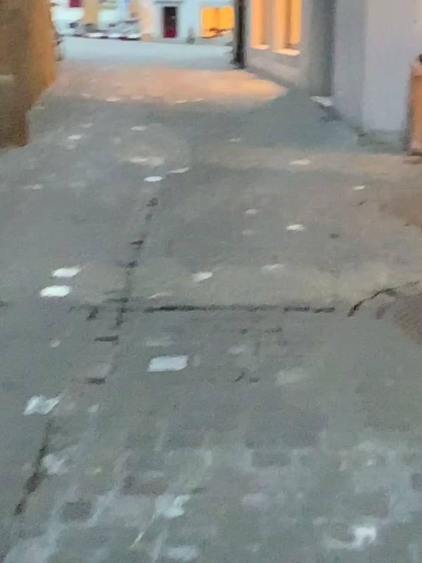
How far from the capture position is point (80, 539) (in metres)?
2.28

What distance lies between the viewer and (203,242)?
4337 mm

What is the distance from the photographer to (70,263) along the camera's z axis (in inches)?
161

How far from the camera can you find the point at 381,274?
12.9 ft

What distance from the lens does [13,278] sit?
12.7ft

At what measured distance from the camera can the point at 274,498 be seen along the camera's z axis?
2405 mm

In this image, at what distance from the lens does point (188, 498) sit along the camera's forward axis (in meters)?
2.42

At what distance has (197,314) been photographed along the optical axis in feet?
11.6

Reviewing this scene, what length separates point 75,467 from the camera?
101 inches
